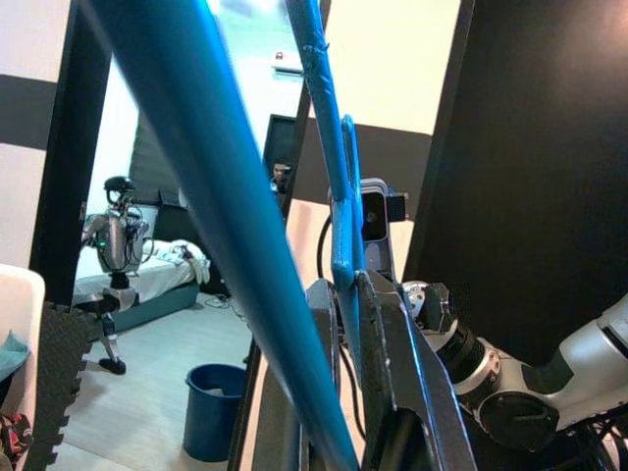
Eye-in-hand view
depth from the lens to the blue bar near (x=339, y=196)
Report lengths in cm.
Depth: 11.4 cm.
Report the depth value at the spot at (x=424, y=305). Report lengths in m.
I'd say 0.309 m.
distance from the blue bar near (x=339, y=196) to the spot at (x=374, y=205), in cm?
It's about 19.5 cm.
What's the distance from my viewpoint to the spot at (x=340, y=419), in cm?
I'd say 6.7 cm.
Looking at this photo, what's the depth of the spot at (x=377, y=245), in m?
Approximately 0.312 m.
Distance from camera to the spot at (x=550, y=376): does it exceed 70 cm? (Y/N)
N
